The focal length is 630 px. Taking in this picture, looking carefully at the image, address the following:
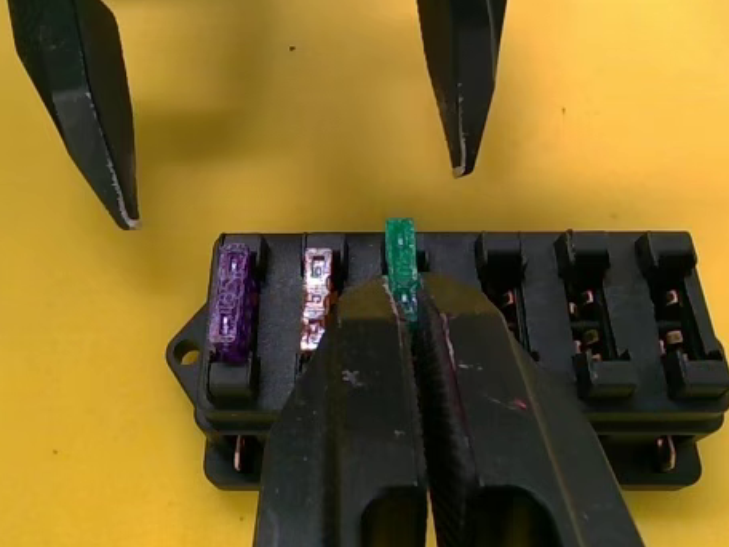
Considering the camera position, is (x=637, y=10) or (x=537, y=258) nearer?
(x=537, y=258)

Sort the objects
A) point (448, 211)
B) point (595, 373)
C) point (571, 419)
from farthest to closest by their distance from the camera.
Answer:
1. point (448, 211)
2. point (595, 373)
3. point (571, 419)

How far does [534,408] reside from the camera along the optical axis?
0.07m

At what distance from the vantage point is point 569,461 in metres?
0.06

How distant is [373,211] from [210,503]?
7.5cm

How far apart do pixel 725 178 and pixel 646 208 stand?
2.5 cm

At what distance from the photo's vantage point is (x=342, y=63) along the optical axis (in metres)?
0.18

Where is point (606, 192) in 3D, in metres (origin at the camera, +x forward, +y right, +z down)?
(0.159, 0.061, -0.020)

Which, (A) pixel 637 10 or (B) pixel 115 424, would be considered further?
(A) pixel 637 10

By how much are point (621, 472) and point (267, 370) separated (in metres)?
0.07

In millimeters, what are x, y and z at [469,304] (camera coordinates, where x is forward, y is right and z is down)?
(85, 14, 4)

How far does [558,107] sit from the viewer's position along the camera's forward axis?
171 millimetres

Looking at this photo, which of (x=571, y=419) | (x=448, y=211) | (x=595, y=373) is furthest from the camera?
(x=448, y=211)

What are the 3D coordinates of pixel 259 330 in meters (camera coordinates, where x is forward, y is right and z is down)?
(0.113, -0.019, 0.010)

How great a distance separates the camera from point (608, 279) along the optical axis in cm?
12.0

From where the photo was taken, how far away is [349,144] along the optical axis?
0.16m

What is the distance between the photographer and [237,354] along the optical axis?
4.17 inches

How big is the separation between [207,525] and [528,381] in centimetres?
8.2

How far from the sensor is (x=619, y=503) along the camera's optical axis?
0.06m

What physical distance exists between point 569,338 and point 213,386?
2.50 inches

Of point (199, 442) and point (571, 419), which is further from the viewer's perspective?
point (199, 442)

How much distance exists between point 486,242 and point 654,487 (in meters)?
0.06

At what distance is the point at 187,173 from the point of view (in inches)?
6.20
